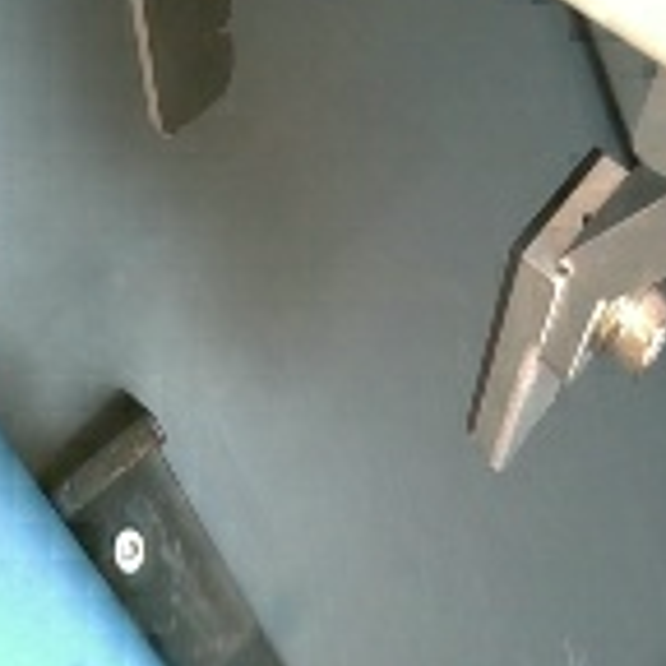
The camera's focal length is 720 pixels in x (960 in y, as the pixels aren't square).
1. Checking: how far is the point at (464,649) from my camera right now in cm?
28.1 cm
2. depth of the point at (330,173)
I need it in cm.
26.1 cm
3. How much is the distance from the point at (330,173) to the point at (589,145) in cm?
11.4 cm
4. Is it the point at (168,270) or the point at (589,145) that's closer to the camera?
The point at (168,270)
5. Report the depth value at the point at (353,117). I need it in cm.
26.4 cm
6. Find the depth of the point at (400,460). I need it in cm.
27.1 cm
